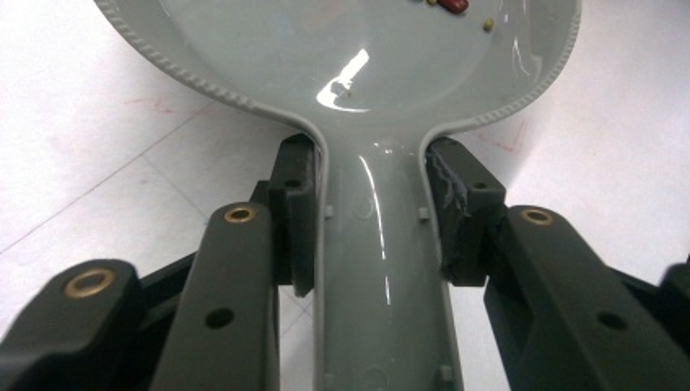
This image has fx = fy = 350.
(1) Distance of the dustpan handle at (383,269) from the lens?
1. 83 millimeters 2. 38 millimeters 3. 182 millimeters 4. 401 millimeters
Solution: 1
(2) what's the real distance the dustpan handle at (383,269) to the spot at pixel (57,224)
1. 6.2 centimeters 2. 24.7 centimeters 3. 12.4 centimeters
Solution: 3
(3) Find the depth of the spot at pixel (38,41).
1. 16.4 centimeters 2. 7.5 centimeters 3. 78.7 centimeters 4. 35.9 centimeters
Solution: 1
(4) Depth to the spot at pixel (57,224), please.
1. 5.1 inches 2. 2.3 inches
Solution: 1
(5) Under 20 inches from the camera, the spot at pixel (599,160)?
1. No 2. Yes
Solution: 2
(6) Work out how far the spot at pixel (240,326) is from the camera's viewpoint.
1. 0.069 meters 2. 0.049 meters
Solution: 2
